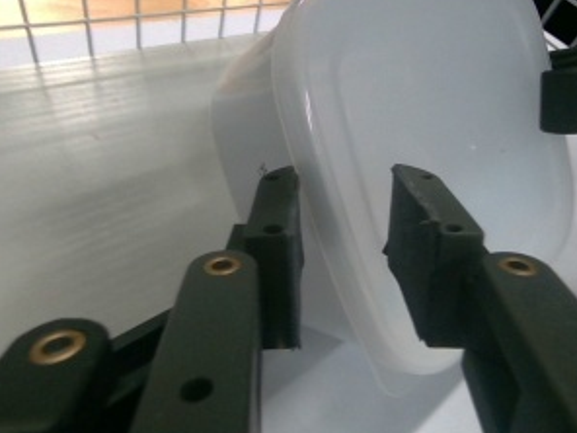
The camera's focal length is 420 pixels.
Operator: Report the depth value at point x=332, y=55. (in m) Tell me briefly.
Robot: Point x=332, y=55 lies at roughly 0.118 metres from the camera.
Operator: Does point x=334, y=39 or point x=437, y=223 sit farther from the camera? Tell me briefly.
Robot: Measured from the camera, the farther of point x=334, y=39 and point x=437, y=223 is point x=334, y=39.
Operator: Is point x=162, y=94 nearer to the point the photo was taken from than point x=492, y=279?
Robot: no
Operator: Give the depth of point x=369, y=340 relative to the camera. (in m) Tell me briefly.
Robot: The camera is separated from point x=369, y=340 by 0.114 metres.
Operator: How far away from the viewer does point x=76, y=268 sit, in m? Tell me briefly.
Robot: Point x=76, y=268 sits 0.151 metres from the camera.
